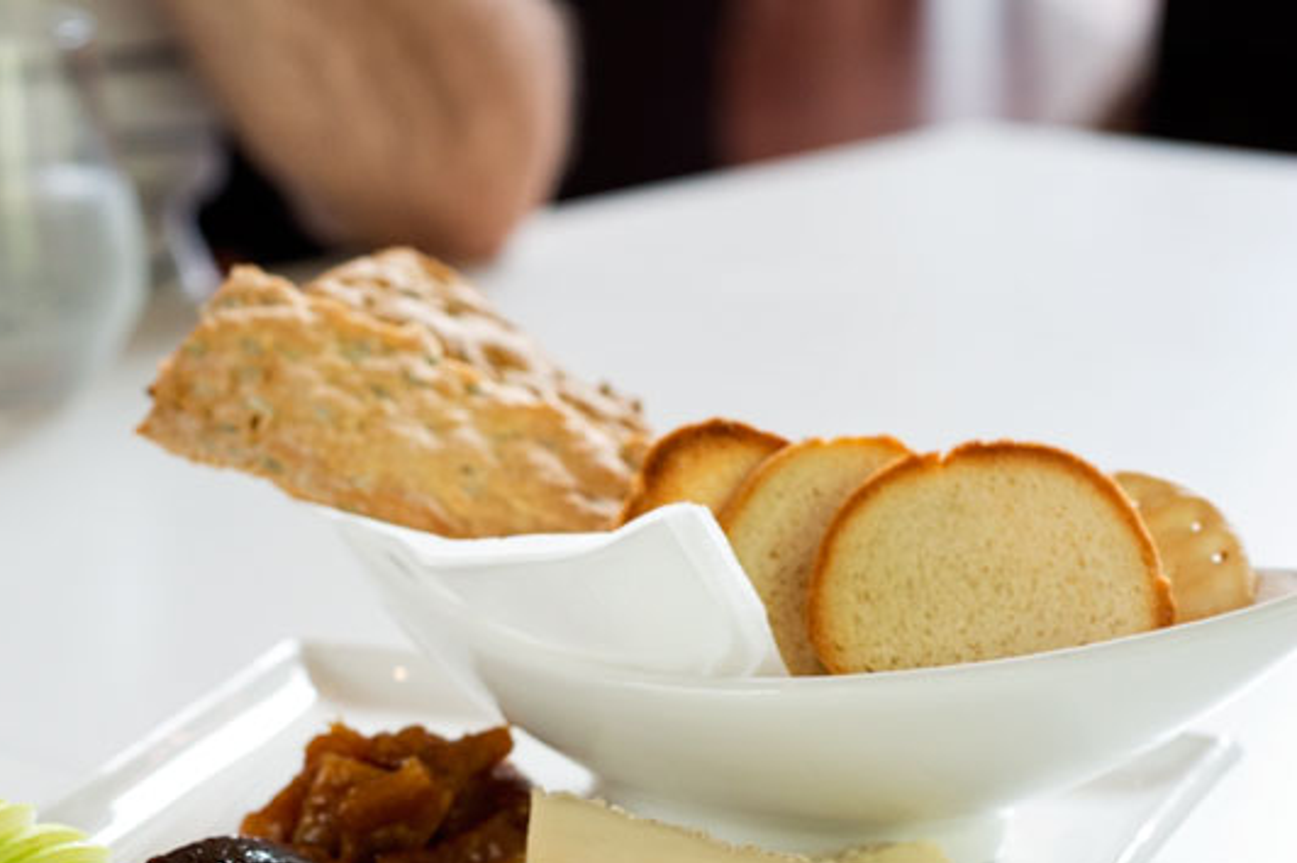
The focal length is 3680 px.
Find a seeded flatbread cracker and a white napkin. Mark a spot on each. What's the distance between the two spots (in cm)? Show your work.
Seeded flatbread cracker: pixel (396, 403), depth ~ 69.7 cm
White napkin: pixel (583, 593), depth ~ 65.0 cm
Gap in the image plane ~ 5.2 cm
Depth gap = 69.7 - 65.0 = 4.7 cm
Distance = sqrt(gap in the image plane**2 + depth gap**2) = sqrt(5.2**2 + 4.7**2) = 7.0 cm
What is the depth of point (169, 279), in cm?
129.9
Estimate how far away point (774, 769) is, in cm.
65.2
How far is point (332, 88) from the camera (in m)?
1.286
